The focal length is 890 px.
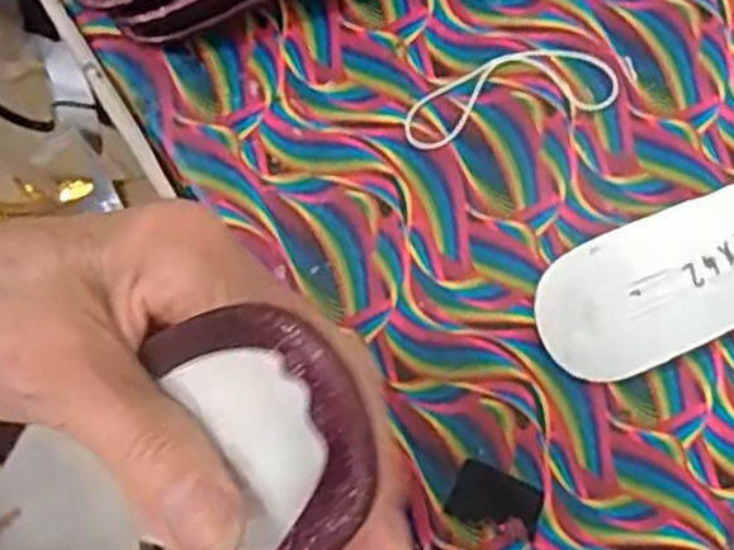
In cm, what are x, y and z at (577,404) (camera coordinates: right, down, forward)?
(8.1, 5.0, 33.8)

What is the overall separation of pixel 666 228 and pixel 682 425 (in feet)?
0.250

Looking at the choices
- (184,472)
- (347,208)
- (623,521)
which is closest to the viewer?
(184,472)

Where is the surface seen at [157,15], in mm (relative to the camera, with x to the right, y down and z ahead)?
(-83, -104, 367)

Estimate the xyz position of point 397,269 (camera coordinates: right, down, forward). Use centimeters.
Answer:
(1.2, -0.2, 35.7)

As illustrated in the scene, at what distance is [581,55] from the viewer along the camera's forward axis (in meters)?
0.376

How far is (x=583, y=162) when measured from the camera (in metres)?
0.365

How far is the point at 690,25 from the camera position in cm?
37.7

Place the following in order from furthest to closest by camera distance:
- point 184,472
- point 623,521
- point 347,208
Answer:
point 347,208, point 623,521, point 184,472

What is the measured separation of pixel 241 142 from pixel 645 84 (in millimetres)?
172

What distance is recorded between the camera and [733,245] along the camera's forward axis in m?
0.336

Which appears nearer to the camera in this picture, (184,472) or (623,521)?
(184,472)

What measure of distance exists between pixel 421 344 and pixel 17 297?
17.6 centimetres

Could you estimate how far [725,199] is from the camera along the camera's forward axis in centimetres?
33.9

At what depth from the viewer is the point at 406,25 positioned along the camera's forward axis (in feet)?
1.266

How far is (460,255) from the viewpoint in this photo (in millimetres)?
358

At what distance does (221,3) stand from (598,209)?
0.175m

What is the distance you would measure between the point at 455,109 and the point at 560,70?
48mm

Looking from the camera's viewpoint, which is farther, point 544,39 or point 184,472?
point 544,39

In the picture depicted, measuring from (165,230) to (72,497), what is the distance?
0.146m

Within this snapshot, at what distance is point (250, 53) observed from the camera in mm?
386

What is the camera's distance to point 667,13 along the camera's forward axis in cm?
38.0
